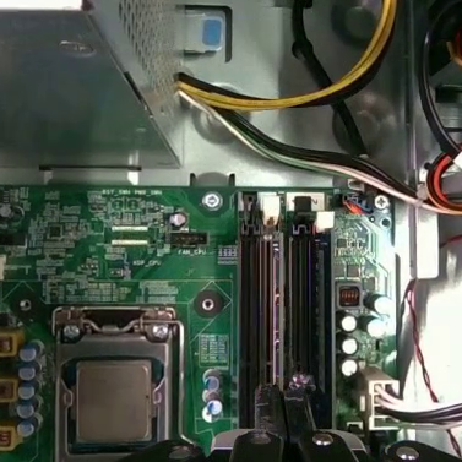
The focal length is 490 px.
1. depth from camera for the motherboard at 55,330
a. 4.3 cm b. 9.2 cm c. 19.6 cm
c
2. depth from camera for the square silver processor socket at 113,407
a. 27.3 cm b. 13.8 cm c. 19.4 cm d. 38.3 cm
c
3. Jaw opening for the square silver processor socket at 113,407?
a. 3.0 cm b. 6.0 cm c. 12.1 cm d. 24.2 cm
a
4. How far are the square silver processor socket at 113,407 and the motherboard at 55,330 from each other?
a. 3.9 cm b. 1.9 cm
a
